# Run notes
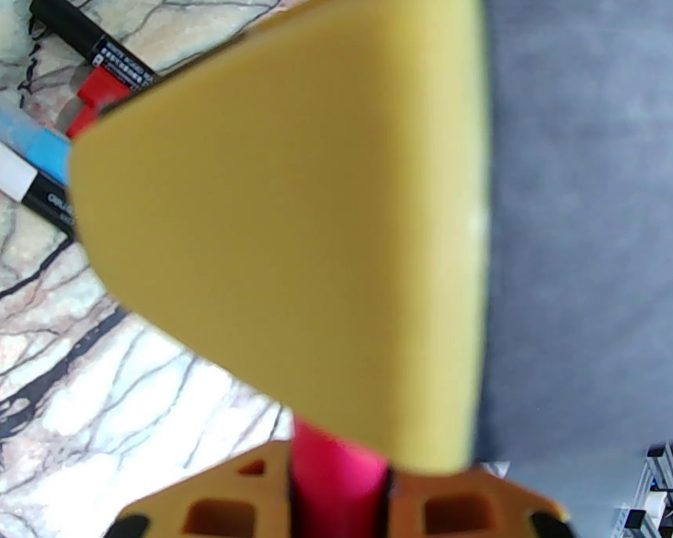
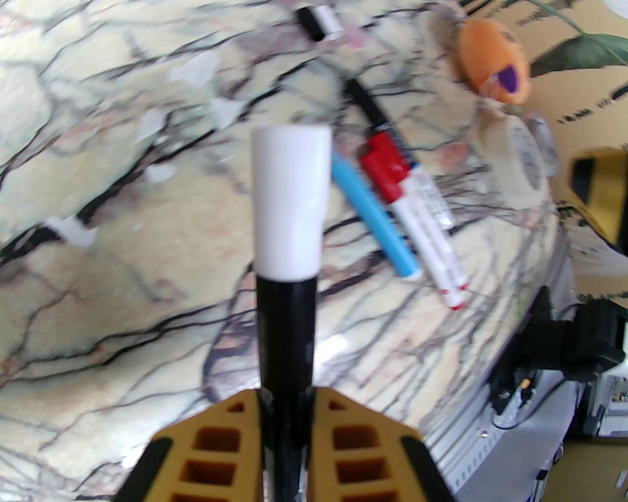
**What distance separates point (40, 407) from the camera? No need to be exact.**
It's 0.12 meters away.

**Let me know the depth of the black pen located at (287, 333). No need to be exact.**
Roughly 0.07 meters from the viewpoint.

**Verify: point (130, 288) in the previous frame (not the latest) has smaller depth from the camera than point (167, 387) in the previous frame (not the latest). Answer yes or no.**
yes

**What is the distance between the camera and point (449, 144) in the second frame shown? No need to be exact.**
Roughly 0.27 meters from the viewpoint.

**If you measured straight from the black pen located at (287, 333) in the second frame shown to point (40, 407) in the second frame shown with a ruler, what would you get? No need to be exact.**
It's about 0.16 meters.

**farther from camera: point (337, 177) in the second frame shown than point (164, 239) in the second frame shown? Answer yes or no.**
yes

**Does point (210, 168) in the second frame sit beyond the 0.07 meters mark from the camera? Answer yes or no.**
yes

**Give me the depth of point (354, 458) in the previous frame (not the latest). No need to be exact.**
About 0.07 meters.

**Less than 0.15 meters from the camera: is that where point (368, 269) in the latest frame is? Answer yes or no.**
no

